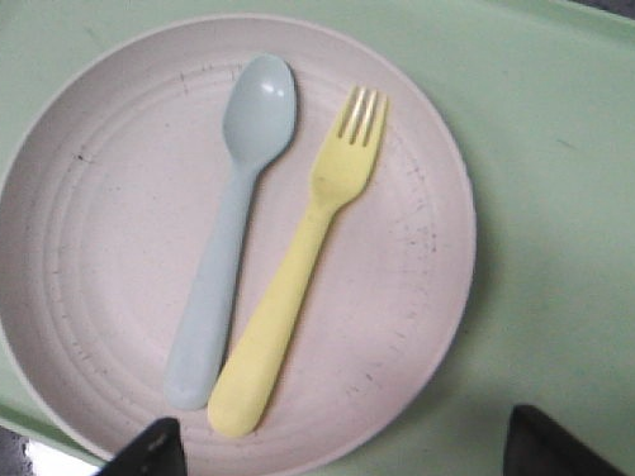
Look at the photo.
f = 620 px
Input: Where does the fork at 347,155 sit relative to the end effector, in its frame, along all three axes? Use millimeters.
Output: left 2, then up 29, then forward 186
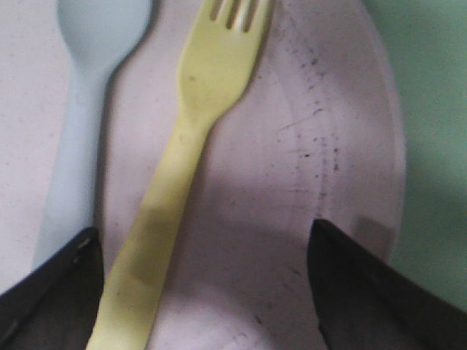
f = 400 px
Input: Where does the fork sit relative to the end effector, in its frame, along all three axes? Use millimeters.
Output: right 3, then up 51, then forward 47
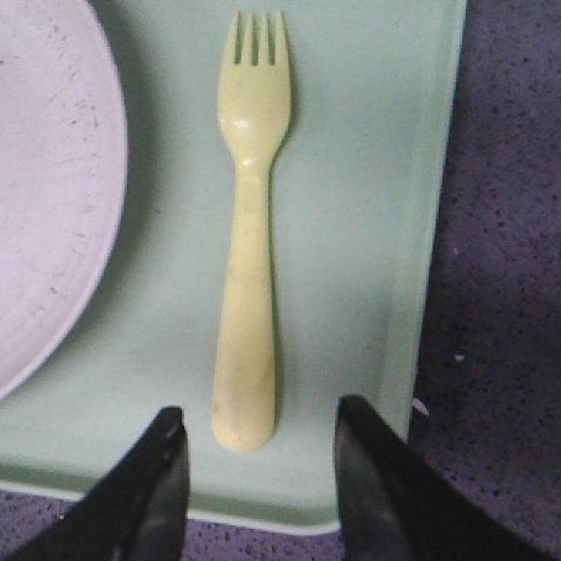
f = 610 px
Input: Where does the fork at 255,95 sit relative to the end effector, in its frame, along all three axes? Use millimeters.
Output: left 5, then up 57, then forward 130
